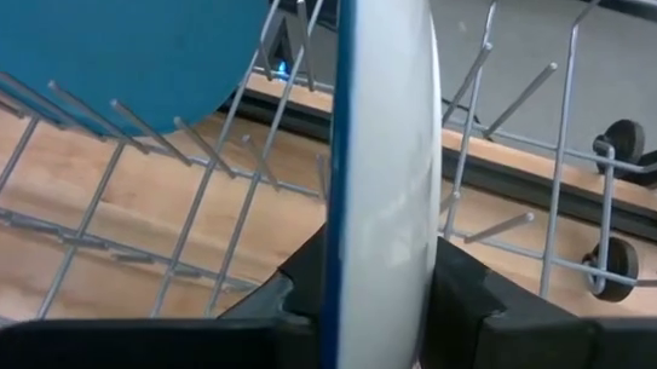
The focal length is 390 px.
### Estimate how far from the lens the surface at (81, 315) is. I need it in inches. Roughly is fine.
About 11 in.

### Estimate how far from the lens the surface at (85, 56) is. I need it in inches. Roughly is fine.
About 9 in.

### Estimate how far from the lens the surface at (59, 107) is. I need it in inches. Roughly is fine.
About 10 in.

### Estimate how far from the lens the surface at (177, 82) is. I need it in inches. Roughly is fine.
About 9 in.

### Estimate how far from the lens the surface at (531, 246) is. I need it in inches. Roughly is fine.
About 11 in.

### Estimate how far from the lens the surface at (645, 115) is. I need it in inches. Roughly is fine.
About 47 in.

